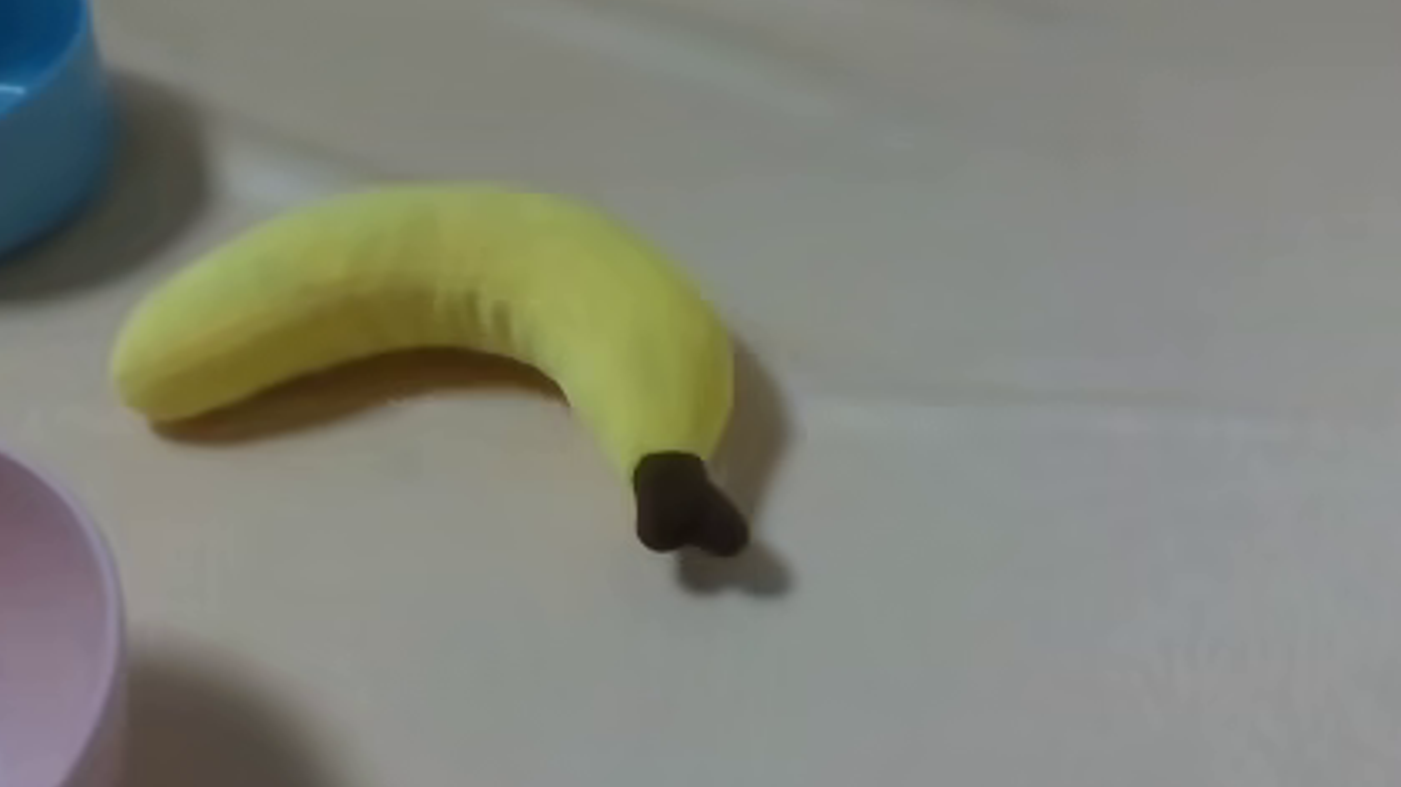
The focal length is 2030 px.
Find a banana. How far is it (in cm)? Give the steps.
Pixel: (532, 278)
Opposite edges: (190, 267), (727, 403)
Size in pixels = √((727 - 190)² + (403 - 267)²) = 554 px
Real size ≈ 15.0 cm
Depth = focal length × real size / size in pixels = 2030 × 15.0 / 554 = 55.0 cm
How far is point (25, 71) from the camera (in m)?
0.65
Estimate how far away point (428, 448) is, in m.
0.54
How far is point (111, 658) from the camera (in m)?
0.41
